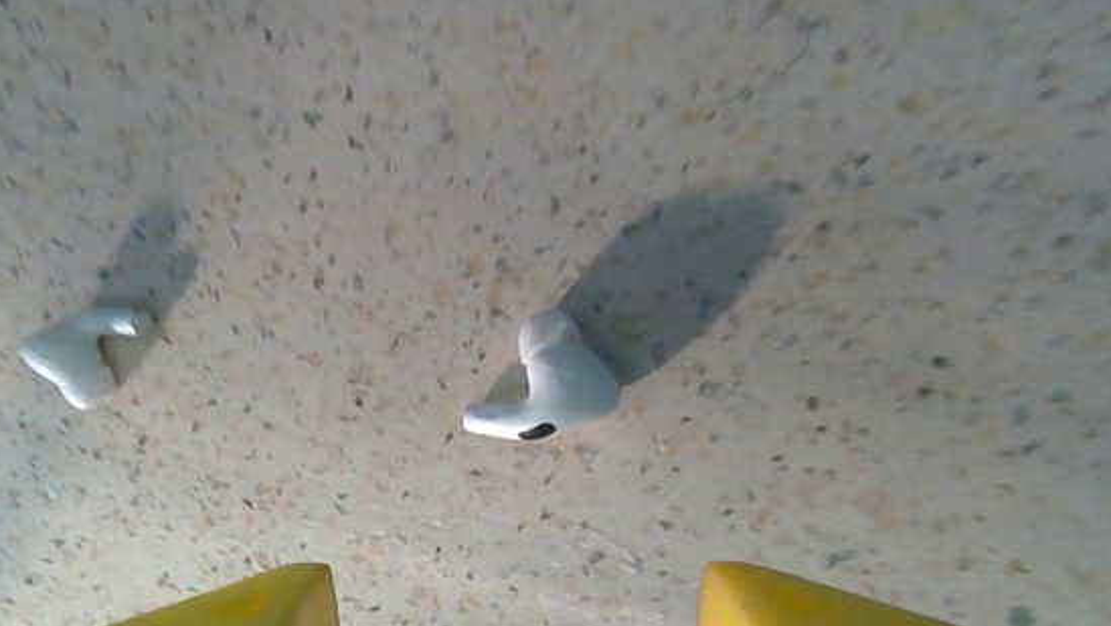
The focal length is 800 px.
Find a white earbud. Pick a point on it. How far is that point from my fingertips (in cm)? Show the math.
Where the fingertips would meet: pixel (516, 604), depth ≈ 9.3 cm
White earbud: pixel (63, 351), depth ≈ 18.6 cm
Ahead = object depth - fingertip depth = 18.6 - 9.3 = 9.3 cm
Right of the fingertips ≈ -10.5 cm
Down from the fingertips ≈ -2.5 cm
Total distance = √(ahead² + right² + down²) = √(9.3² + (-10.5)² + (-2.5)²) = 14.2 cm
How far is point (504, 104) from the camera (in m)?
0.152
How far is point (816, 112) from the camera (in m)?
0.133
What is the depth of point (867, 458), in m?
0.135
